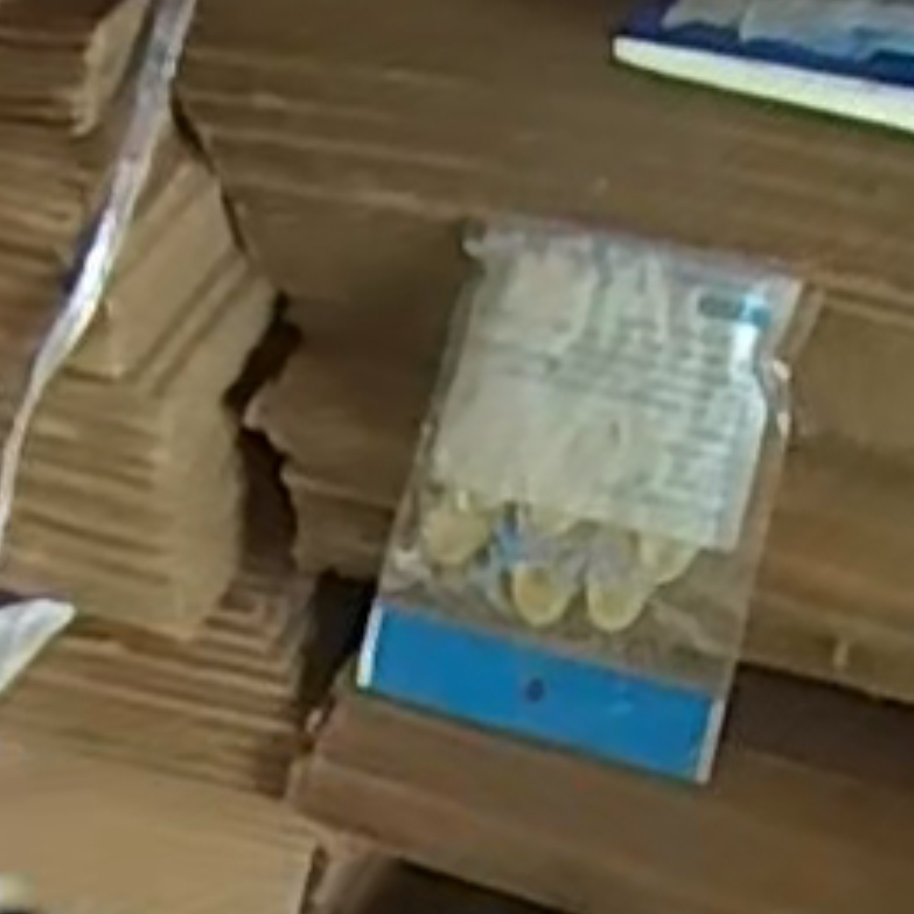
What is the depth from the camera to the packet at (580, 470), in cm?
85.7
